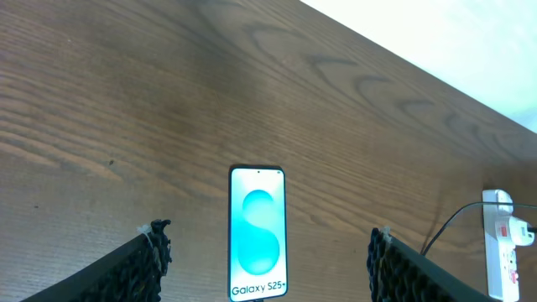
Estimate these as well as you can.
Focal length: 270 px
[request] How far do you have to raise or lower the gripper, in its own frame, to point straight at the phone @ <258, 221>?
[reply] 15.5 centimetres down
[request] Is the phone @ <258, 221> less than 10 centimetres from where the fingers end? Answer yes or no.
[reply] no
